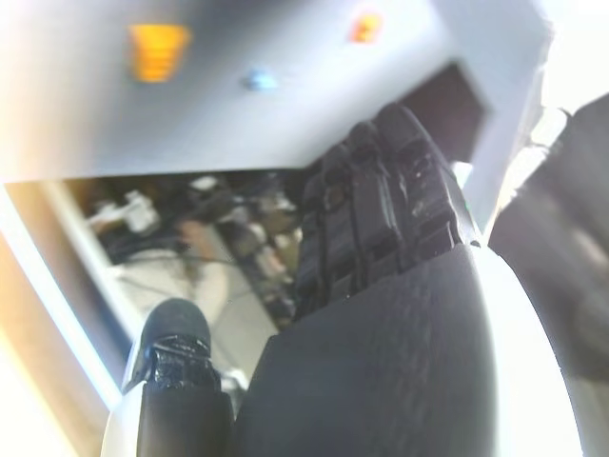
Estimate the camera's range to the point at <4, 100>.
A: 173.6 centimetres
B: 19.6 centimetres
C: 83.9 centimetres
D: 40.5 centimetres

B: 19.6 centimetres

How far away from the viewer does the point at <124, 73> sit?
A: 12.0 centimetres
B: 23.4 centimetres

B: 23.4 centimetres

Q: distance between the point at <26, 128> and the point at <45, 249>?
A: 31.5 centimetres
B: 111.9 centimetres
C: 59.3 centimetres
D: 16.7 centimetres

A: 31.5 centimetres

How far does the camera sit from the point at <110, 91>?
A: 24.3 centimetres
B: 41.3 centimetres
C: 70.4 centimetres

A: 24.3 centimetres

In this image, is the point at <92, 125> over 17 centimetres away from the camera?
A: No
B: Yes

B: Yes

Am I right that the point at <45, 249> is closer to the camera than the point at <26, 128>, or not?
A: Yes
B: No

B: No

